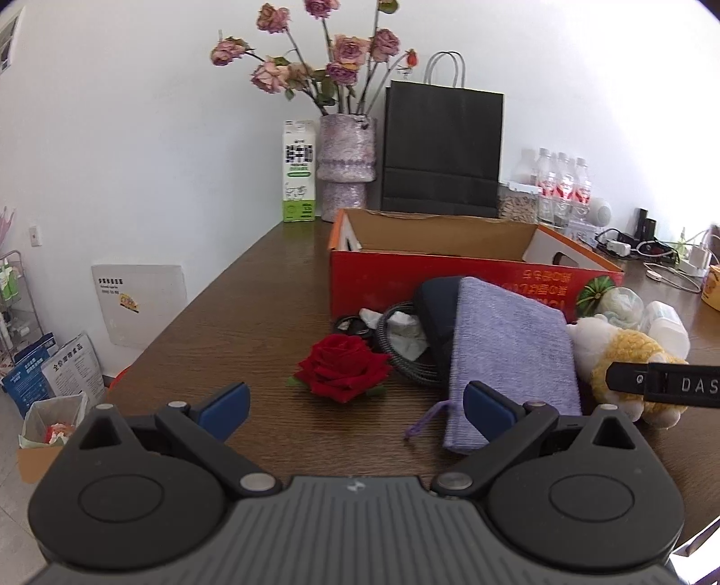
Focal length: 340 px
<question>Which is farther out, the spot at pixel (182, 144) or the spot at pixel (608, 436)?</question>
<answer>The spot at pixel (182, 144).</answer>
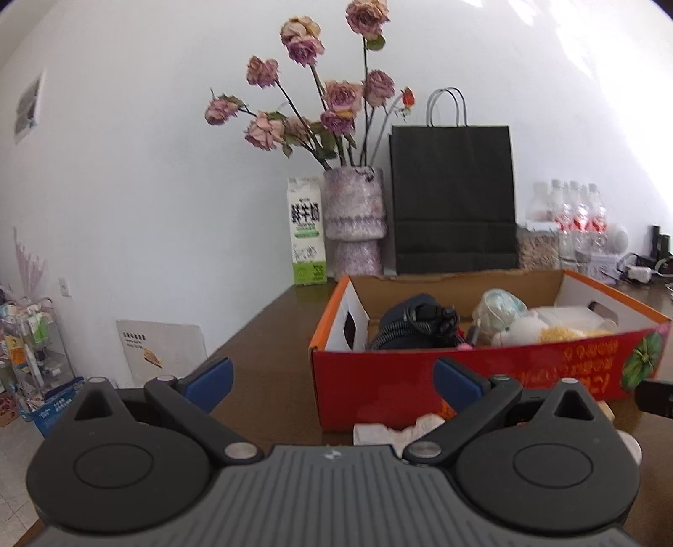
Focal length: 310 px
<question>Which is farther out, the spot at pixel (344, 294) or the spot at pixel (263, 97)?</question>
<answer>The spot at pixel (263, 97).</answer>
